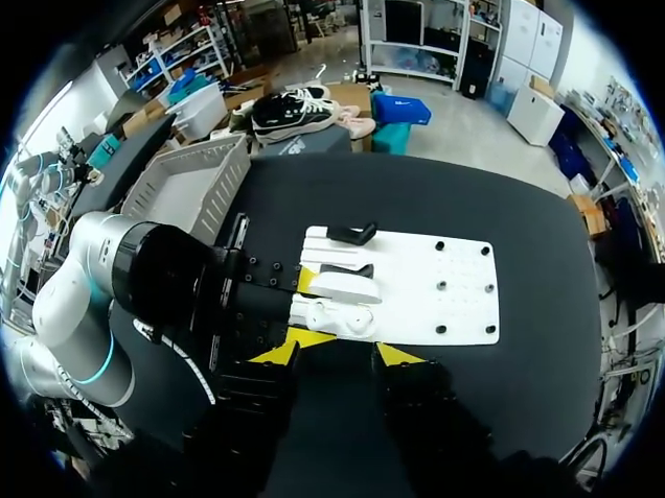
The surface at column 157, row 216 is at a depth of 435 mm.
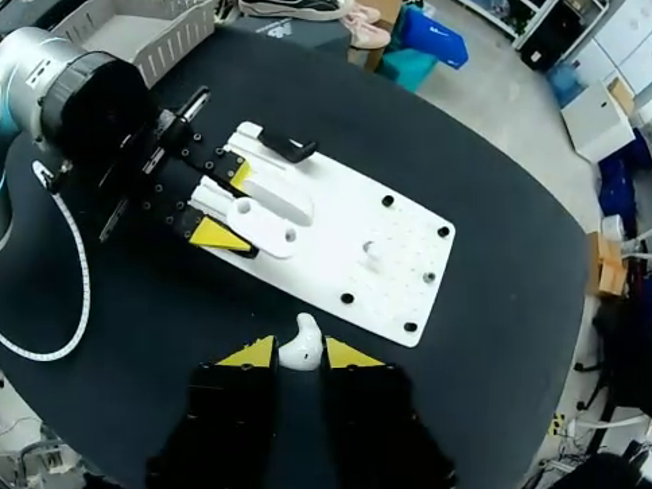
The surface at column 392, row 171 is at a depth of 346 mm.
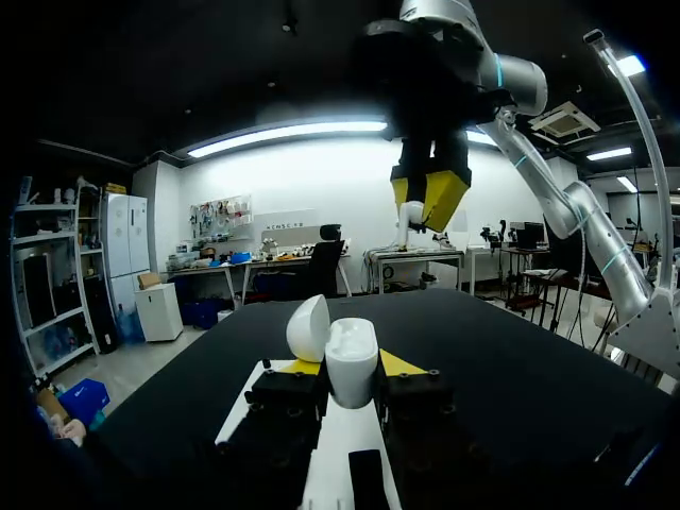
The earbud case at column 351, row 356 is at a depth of 94 mm.
